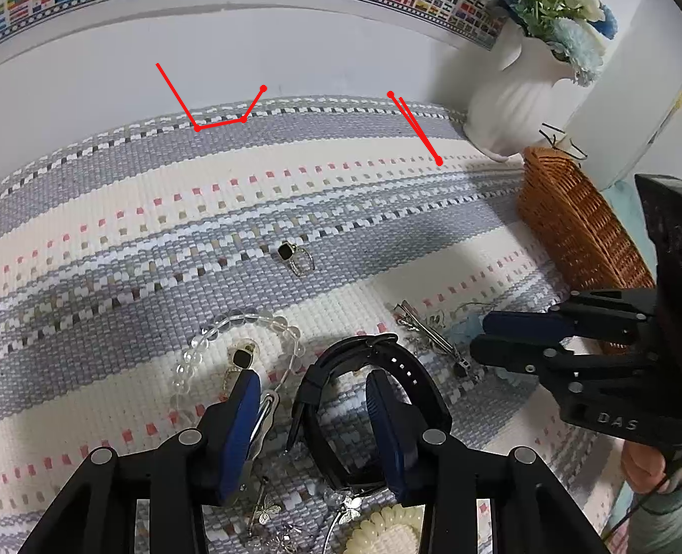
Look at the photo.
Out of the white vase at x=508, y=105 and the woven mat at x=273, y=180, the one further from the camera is the white vase.
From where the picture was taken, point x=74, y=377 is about 102 millimeters away.
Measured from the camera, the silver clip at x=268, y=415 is 124 millimeters away.
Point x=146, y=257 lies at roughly 145 millimeters from the camera.
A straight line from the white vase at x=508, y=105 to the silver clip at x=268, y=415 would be 379 millimeters long.
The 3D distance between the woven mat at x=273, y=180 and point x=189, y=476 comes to 182 millimeters.
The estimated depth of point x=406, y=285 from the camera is 189 millimeters.
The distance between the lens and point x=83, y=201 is 143 millimeters.
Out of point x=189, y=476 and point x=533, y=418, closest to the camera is point x=189, y=476.
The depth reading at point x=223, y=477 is 60 millimeters.
